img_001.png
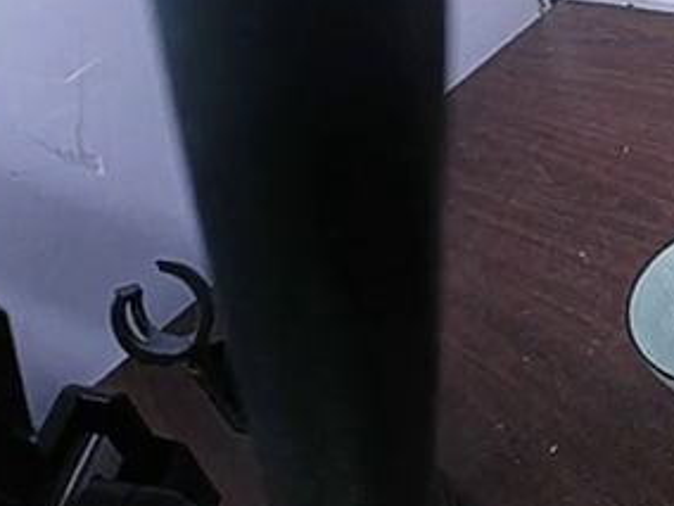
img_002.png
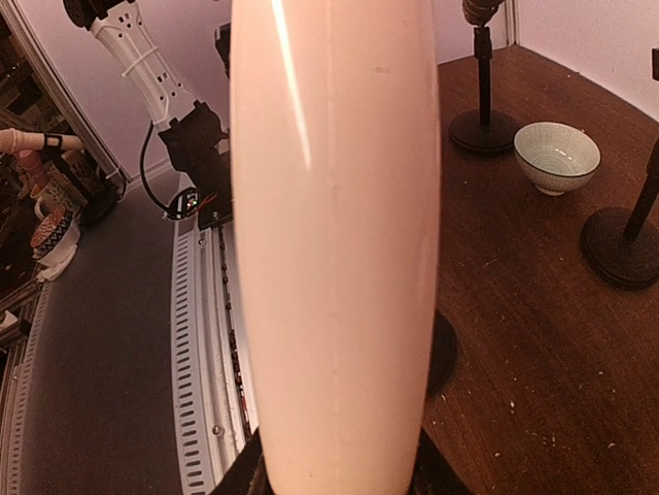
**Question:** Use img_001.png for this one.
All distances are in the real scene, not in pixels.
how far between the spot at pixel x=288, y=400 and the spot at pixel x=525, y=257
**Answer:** Straight line: 52.0 cm.

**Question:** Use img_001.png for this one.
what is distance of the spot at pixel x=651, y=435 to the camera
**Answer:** Around 40.1 cm.

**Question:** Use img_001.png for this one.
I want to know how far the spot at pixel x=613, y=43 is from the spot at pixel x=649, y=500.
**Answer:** It comes to 46.3 cm.

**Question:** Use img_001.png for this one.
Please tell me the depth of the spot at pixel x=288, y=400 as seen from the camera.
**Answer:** That's 4.9 cm.

